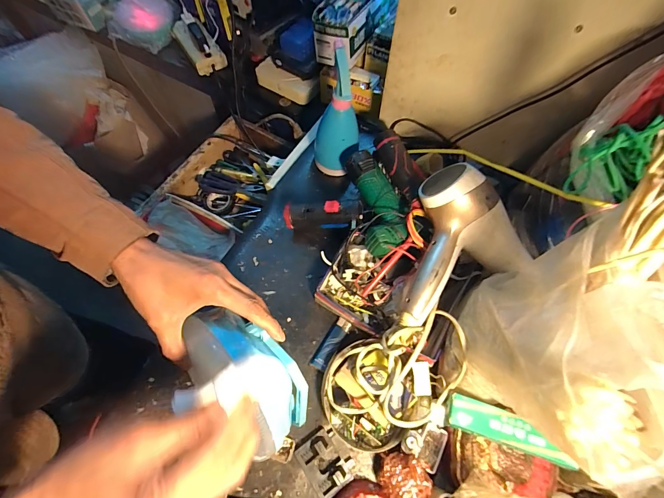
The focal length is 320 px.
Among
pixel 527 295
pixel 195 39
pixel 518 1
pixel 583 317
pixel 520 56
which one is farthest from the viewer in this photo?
pixel 195 39

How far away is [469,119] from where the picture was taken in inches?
21.44

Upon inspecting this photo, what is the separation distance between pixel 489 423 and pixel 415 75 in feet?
1.601

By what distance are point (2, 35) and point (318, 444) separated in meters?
2.263

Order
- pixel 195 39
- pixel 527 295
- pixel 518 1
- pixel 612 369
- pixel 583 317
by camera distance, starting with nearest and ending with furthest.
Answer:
pixel 612 369 → pixel 583 317 → pixel 527 295 → pixel 518 1 → pixel 195 39

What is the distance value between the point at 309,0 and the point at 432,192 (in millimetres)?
593

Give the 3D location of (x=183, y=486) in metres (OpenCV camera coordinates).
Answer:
(-0.100, 0.159, 0.216)

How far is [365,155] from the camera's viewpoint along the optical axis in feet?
1.712

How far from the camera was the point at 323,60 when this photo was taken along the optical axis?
646 mm

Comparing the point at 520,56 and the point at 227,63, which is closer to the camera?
the point at 520,56

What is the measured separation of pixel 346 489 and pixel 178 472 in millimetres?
268

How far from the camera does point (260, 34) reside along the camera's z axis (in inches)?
28.27

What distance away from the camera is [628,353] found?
18.7 centimetres

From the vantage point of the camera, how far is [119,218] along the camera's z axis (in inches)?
12.12

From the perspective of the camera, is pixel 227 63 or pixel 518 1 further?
pixel 227 63

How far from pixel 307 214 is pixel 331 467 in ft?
1.178

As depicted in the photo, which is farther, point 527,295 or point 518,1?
point 518,1

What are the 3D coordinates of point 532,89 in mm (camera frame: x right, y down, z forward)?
(296, -235, 473)

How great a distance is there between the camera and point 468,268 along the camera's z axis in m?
0.516

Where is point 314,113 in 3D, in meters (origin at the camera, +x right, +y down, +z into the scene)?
(-0.038, -0.293, 0.692)

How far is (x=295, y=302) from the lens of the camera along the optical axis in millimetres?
513

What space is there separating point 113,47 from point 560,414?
120.2cm

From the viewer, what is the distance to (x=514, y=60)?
1.478ft
